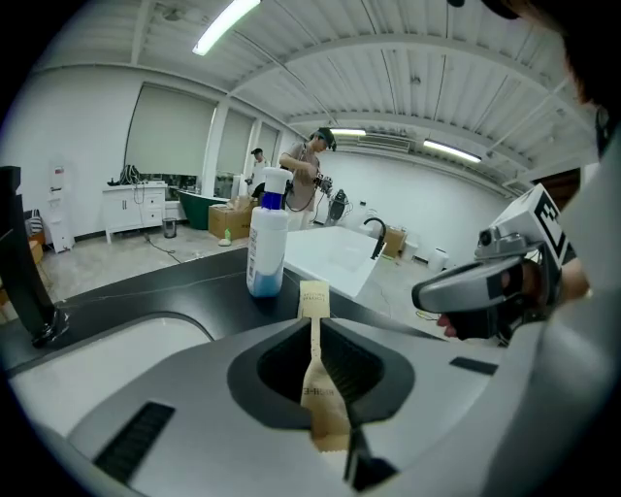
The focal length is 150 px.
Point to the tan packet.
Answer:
(318, 387)

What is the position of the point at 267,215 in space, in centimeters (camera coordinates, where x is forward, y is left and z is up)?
(15.5, 5.0, 3.6)

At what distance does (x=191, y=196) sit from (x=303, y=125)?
3.413m

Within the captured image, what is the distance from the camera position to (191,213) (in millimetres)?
2075

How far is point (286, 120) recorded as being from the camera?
10.425 feet

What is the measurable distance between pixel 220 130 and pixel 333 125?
8.415ft

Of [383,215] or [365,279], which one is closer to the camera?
[365,279]

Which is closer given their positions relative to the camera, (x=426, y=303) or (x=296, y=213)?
(x=426, y=303)

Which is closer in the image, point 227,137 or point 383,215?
point 227,137

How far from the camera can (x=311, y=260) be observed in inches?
31.95

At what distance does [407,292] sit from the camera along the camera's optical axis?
183.4 centimetres

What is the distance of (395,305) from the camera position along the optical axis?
1.512m

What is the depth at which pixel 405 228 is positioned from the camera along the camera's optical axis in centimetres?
360.6

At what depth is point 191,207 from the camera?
2.014 metres

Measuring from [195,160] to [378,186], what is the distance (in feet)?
14.797

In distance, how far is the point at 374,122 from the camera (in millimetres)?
2329

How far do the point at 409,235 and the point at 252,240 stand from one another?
171.97 inches

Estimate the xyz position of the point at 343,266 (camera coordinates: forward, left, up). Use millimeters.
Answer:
(828, -175, -108)
